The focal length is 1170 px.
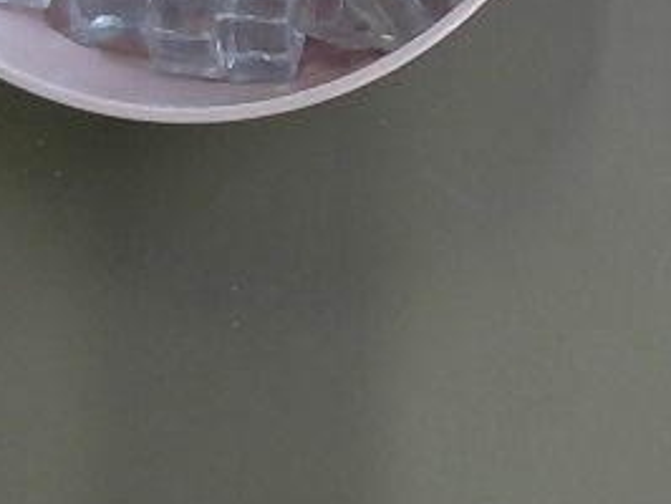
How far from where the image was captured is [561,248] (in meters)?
0.367

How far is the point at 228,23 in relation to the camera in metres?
0.329

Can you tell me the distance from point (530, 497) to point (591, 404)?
3.6 centimetres

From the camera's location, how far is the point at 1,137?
396 millimetres

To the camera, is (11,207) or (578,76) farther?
(11,207)

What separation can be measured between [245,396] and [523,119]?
12.6cm

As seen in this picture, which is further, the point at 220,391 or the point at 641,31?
the point at 220,391

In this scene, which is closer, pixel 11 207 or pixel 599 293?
pixel 599 293

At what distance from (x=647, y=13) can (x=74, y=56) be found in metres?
0.173

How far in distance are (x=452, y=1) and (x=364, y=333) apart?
0.122 metres

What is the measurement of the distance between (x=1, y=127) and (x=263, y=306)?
0.103m

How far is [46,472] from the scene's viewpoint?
39.7 cm

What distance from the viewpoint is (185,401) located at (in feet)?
1.274

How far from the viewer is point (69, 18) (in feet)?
1.103

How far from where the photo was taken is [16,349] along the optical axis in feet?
1.303

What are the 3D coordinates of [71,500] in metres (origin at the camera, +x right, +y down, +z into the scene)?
(-0.083, 0.079, 0.396)

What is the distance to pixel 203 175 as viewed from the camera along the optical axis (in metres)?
0.385

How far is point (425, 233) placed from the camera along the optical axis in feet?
1.227

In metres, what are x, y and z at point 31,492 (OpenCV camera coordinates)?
(-0.096, 0.077, 0.398)

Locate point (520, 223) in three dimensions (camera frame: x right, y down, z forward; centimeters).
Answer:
(5.9, -0.9, 36.9)

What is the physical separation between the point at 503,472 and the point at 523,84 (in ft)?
0.408
